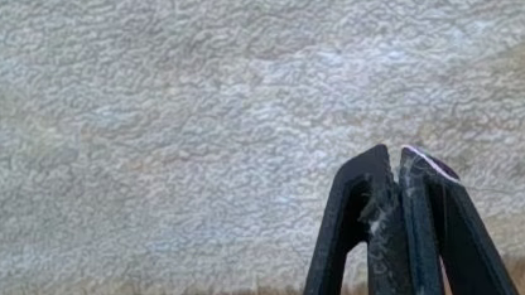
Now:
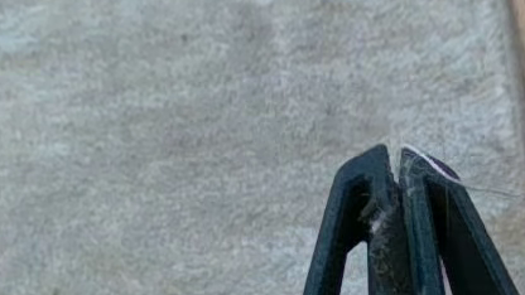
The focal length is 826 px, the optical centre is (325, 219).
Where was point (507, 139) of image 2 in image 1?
out of view
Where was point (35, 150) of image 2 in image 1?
out of view
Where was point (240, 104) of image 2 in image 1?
out of view
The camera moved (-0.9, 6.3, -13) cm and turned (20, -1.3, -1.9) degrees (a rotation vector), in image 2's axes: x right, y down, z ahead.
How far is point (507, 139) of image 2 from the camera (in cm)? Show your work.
Same point in image 1: out of view, so can't triangulate
Depth ~ 54.3 cm
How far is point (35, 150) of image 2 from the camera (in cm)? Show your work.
Same point in image 1: out of view, so can't triangulate
Depth ~ 59.5 cm
